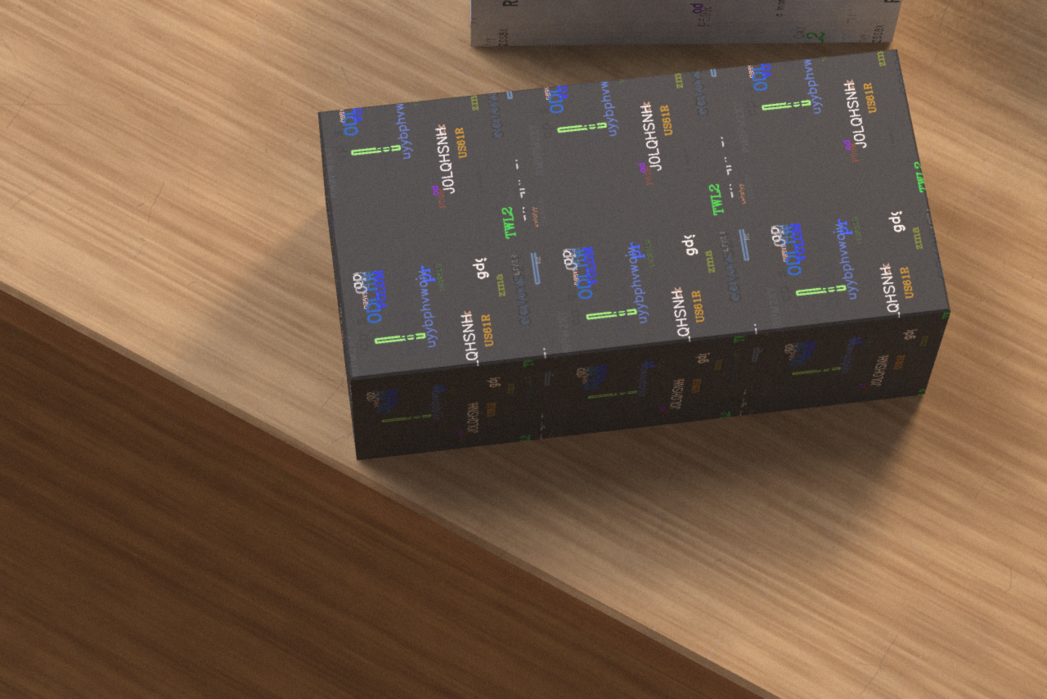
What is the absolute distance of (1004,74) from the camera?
110.1cm

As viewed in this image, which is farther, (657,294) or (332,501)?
(332,501)

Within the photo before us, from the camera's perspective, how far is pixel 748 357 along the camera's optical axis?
3.299 ft

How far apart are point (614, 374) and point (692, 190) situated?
6.2cm

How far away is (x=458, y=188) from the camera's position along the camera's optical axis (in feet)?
3.31

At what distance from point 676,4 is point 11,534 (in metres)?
0.74

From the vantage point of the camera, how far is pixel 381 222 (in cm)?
100.3

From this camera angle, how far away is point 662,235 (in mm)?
1003

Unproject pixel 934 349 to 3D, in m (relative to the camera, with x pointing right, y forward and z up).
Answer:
(0.127, 1.019, 0.000)

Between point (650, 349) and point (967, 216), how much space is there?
0.479 feet

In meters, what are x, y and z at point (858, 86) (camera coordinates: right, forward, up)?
(0.104, 1.025, 0.082)

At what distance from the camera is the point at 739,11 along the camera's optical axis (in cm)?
108.4

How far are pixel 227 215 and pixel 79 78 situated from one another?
0.236 feet

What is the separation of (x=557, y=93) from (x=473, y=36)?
0.268 ft

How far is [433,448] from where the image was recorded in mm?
1038

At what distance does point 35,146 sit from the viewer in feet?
3.56

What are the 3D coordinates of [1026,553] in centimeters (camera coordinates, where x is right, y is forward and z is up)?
(15.8, 103.1, -6.4)

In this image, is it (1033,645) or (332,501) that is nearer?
(1033,645)

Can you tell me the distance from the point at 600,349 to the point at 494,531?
7.9cm

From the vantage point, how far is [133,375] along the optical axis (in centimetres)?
106.7
